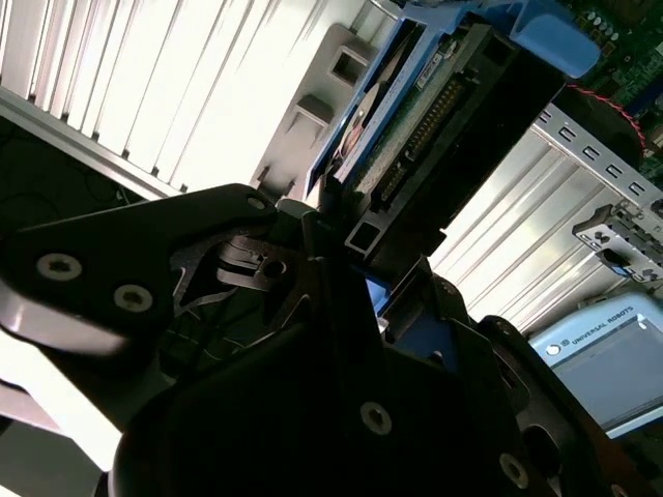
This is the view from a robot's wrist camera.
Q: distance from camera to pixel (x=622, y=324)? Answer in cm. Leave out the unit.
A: 50.5
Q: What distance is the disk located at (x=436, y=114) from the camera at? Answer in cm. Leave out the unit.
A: 11.0
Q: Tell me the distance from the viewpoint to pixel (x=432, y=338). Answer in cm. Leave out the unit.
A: 10.7
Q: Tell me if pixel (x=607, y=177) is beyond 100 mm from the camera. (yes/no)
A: Yes
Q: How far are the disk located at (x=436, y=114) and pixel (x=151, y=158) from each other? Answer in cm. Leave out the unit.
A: 46.6
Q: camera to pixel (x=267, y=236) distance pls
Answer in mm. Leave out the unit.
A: 114
